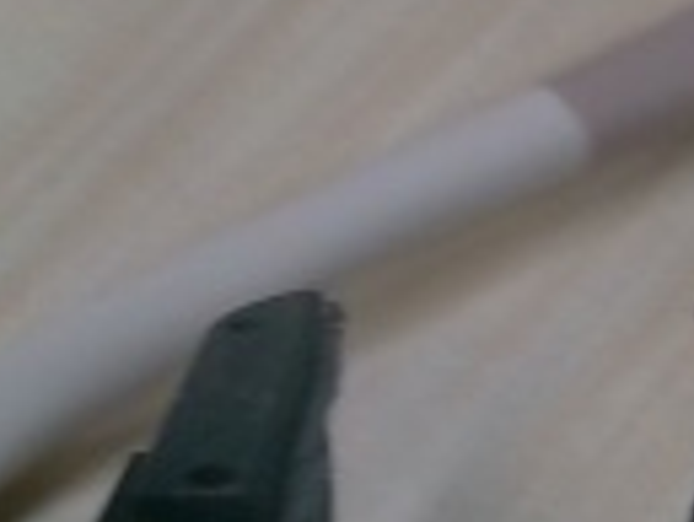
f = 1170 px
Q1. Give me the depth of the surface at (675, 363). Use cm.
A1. 15.9 centimeters or so.

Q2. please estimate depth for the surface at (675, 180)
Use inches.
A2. I'd estimate 6.9 inches.

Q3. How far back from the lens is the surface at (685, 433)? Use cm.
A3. About 15.3 centimeters from the camera.

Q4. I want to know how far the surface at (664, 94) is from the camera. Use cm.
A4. Maybe 17.4 centimeters.

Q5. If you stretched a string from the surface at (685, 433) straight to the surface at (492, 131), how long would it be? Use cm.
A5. roughly 5.0 centimeters

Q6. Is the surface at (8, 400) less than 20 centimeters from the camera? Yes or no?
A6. Yes

